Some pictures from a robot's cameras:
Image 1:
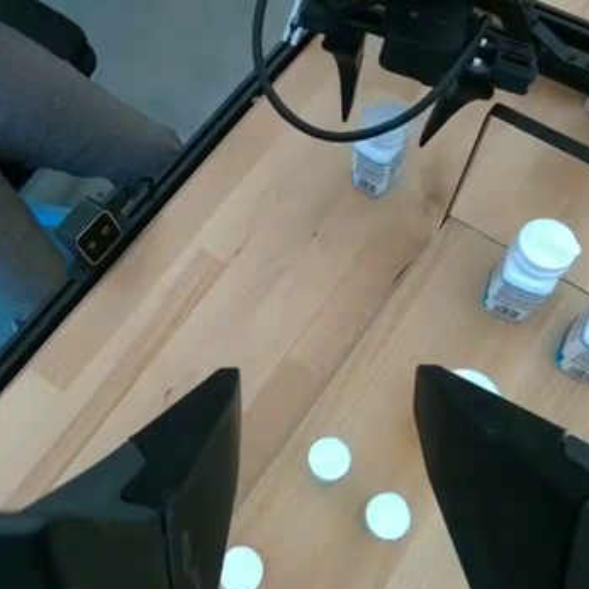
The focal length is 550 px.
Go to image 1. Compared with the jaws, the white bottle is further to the right in the image.
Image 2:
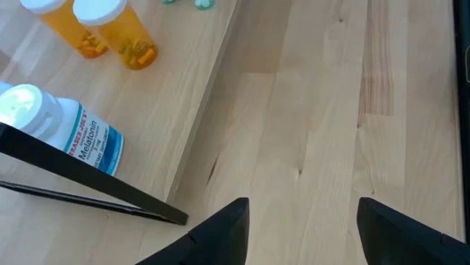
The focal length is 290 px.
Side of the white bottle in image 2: left.
